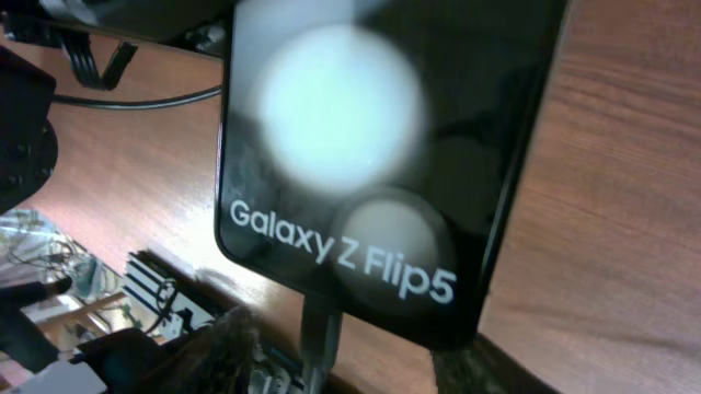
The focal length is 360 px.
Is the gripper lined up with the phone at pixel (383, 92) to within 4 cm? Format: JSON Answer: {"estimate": false}
